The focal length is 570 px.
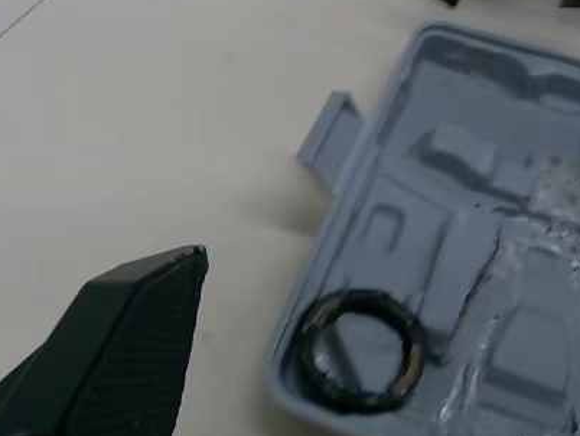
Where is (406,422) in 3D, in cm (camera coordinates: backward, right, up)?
(-18.6, 3.9, -6.9)

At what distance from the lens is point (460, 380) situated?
19.6 centimetres

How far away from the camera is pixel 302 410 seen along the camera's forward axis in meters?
0.180

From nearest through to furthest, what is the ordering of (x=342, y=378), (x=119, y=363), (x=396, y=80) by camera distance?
(x=119, y=363), (x=342, y=378), (x=396, y=80)

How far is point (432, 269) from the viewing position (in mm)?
210

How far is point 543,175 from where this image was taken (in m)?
0.236

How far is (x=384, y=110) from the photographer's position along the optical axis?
0.245 metres

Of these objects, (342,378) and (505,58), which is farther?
(505,58)

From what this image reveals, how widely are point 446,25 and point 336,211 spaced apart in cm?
12.2

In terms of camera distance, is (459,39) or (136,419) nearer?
(136,419)

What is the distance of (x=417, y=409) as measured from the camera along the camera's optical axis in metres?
0.189

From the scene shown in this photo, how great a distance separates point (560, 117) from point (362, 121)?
0.104m

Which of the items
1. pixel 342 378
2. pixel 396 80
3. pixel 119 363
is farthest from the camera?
pixel 396 80

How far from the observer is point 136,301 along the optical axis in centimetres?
7.4

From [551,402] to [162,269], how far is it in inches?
6.40

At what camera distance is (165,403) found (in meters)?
0.083

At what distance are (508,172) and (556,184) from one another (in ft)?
0.077

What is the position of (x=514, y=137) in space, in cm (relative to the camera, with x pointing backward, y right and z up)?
(-25.5, 10.5, 3.8)

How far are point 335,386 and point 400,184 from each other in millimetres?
92

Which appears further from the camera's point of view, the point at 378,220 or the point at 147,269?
the point at 378,220

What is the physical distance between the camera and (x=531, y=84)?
26.1 cm

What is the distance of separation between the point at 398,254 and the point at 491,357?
0.052m

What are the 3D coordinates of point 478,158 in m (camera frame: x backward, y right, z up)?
(-0.229, 0.078, 0.025)
